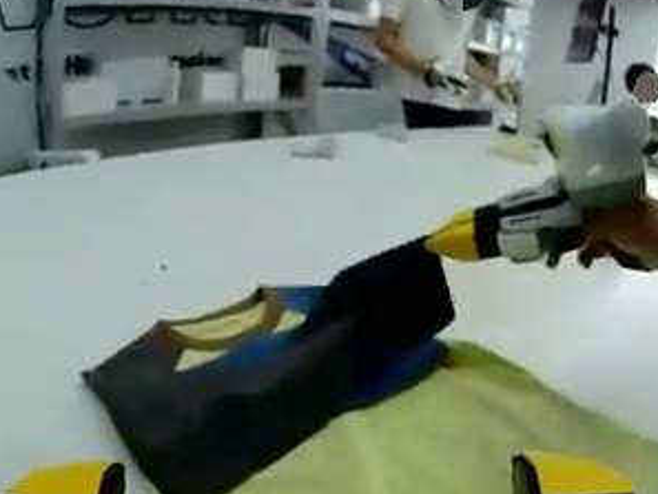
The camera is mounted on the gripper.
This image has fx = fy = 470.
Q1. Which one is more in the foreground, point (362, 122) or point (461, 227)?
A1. That's point (461, 227).

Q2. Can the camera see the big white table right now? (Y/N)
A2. Y

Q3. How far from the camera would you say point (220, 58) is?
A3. Roughly 2.874 metres.

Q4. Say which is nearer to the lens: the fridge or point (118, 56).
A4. I can't find the fridge in this picture.

